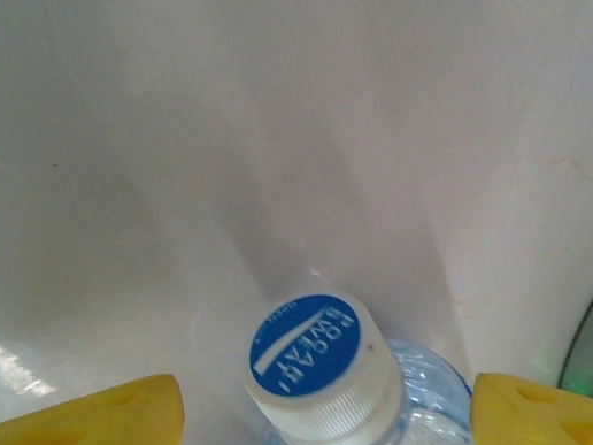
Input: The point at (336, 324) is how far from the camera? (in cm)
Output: 9.8
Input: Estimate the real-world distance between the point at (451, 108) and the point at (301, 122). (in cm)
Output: 4.9
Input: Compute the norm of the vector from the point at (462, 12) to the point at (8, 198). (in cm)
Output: 11.5
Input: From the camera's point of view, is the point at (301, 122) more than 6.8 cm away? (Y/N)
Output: Y.
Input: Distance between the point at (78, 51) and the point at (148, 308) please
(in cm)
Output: 5.8
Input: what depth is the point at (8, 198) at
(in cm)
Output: 8.6
